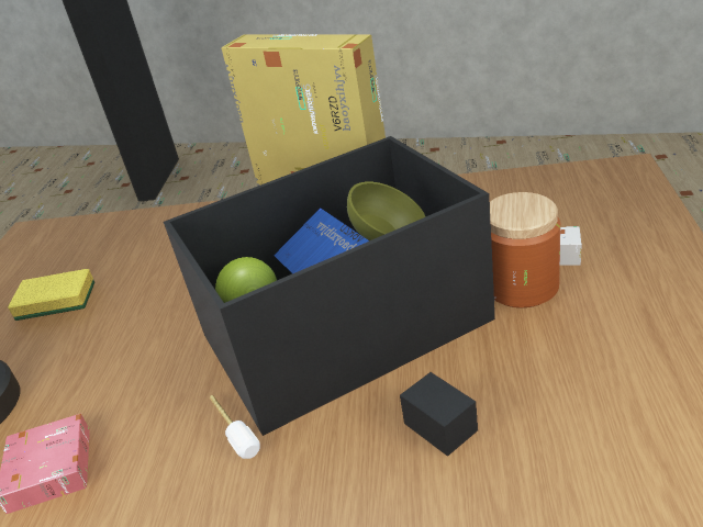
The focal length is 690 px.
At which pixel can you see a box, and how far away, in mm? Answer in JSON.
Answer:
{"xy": [303, 98], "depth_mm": 916}

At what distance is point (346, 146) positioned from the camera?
36.57 inches

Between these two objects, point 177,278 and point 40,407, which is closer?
point 40,407

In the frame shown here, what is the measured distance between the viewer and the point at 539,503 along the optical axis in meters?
0.599

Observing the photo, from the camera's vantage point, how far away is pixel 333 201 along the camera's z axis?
0.860 metres

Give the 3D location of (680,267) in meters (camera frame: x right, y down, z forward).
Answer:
(0.399, 0.005, 0.831)

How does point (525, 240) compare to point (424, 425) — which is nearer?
point (424, 425)

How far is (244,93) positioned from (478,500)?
62.7cm

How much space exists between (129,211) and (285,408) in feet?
2.023

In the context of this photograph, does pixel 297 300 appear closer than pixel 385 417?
Yes

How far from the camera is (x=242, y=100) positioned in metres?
0.970

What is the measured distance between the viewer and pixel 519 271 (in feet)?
2.554

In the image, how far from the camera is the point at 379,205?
0.781 metres

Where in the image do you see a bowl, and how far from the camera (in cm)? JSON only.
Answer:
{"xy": [380, 209], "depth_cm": 78.2}

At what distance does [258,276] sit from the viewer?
0.760 metres

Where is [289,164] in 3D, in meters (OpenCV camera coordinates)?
(-0.090, -0.145, 0.997)

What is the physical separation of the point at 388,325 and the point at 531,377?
0.160m

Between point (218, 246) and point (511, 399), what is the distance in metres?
0.375

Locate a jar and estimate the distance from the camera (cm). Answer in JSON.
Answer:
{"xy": [525, 249], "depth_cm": 76.0}

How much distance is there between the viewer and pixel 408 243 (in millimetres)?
688
